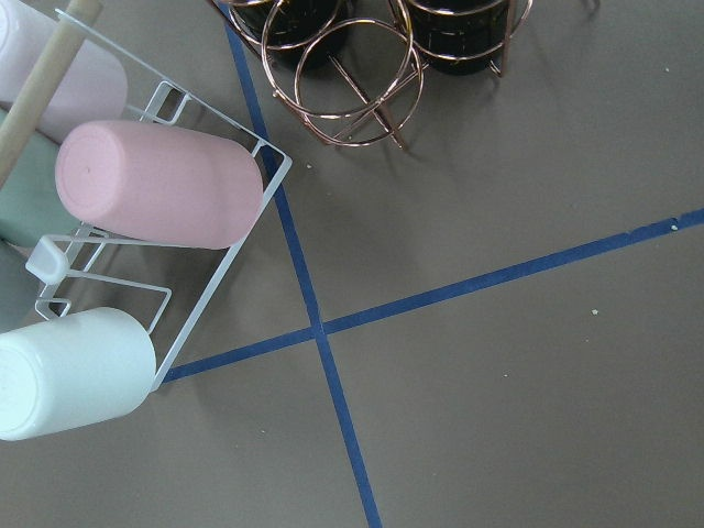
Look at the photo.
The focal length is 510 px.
**Question:** How far apart, point to point, are the cup rack at <212, 287> and the spot at <287, 264>? Give it in centimetres.
**Answer:** 6.5

**Question:** Which one is farther, camera-wise: the spot at <233, 174> or the spot at <385, 245>?
**Answer:** spot at <385, 245>

**Question:** From where this photo was taken, how far away is the cup rack at <212, 287>? Give it in centimetres.
**Answer:** 41.5

**Question:** Please tell me the depth of the spot at <239, 398> as seen from the camera. Give it in centimetres.
**Answer:** 41.2

**Question:** Where along the depth axis is the spot at <586, 497>, counting from the camera? Give it in centimetres.
**Answer:** 35.5

**Question:** how far is it the spot at <658, 169> to the spot at <239, 398>
Give it in centimetres.
**Answer:** 35.4

**Question:** What's the camera's distance to the spot at <287, 264>? Give it in centimetres.
**Answer:** 40.8

**Question:** What's the depth to the spot at <177, 259>? Give it in centimetres.
**Answer:** 42.7

